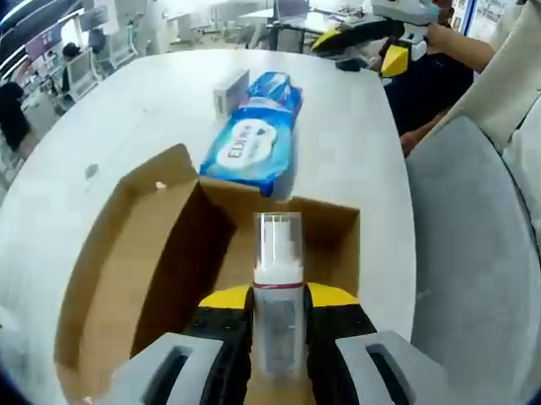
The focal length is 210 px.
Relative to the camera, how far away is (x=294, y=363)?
0.09 metres

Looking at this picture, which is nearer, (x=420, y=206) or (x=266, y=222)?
(x=266, y=222)

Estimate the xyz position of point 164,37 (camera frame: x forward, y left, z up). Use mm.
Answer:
(2660, 2087, 3120)

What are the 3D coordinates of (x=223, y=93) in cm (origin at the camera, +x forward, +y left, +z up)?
(34.1, 9.0, 20.0)

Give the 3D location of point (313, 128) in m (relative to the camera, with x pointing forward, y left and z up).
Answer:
(0.372, -0.080, 0.139)

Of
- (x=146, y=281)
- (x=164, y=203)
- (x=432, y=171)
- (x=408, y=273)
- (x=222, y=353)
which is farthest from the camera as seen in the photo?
(x=432, y=171)

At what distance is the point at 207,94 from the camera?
0.44m

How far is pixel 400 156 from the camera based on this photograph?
0.34 m

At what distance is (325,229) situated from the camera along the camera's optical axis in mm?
209

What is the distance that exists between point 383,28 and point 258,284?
1.054 ft

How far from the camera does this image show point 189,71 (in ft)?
1.77

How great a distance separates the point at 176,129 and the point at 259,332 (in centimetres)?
38.8

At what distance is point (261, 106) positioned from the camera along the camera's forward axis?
1.102ft

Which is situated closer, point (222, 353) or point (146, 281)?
point (222, 353)

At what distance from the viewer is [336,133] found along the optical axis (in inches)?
14.42

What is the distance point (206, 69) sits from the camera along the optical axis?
541mm

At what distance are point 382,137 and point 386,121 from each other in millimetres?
76

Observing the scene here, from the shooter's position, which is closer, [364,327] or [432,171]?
[364,327]

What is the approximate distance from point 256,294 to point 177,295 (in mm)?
109

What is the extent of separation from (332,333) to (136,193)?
0.977ft

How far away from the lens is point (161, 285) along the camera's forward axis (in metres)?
0.15

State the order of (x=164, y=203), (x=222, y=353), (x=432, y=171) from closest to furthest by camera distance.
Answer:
(x=222, y=353)
(x=164, y=203)
(x=432, y=171)

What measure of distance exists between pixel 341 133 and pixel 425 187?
7.48 inches
